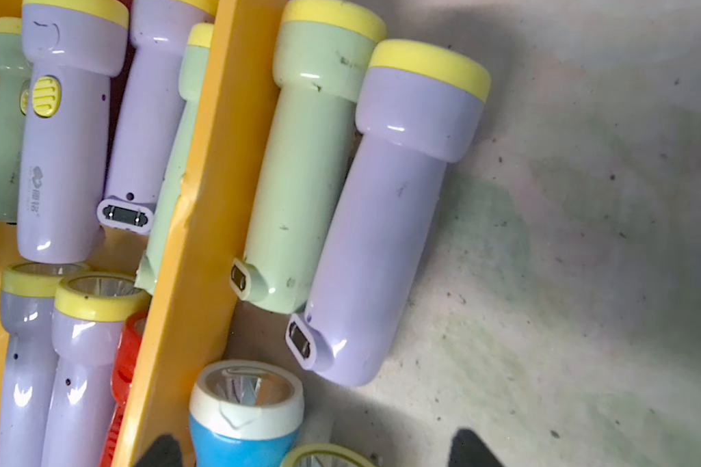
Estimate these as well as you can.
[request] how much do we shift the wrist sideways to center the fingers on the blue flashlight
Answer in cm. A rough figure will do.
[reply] Looks like 2 cm left.
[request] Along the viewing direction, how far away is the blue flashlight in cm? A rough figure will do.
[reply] The camera is 18 cm from the blue flashlight.
